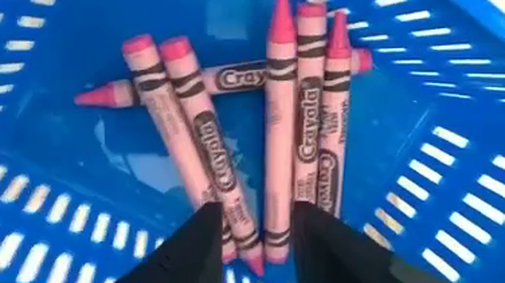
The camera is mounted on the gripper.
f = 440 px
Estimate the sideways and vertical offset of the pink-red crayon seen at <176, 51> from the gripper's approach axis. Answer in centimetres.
2.3cm to the left / 3.7cm up
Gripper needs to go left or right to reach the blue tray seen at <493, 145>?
right
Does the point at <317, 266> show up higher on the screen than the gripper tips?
no
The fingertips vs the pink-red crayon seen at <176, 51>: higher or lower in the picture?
lower
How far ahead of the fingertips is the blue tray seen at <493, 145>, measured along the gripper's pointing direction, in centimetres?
approximately 2.6cm
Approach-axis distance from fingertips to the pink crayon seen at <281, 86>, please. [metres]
approximately 0.026m
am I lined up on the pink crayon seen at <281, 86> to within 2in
yes
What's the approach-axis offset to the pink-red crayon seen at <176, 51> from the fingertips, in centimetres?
approximately 2.3cm
